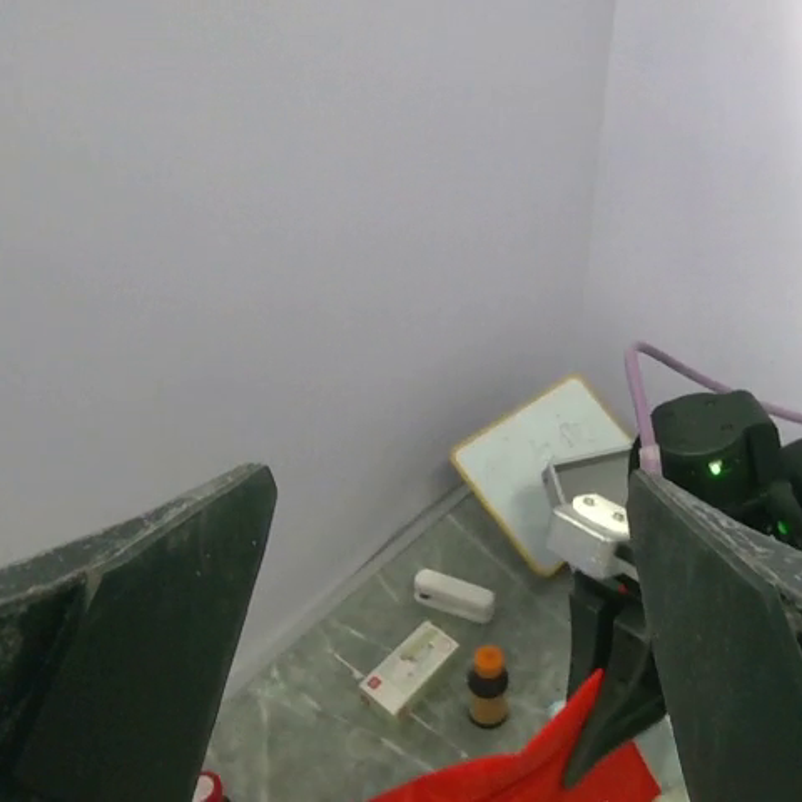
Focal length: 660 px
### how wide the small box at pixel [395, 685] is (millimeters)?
about 55 millimeters

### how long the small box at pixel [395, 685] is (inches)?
about 4.2 inches

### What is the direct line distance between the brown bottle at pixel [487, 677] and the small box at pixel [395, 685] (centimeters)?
about 11.3 centimeters

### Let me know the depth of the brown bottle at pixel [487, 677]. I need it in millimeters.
about 669 millimeters

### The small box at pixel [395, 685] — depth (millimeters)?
about 715 millimeters

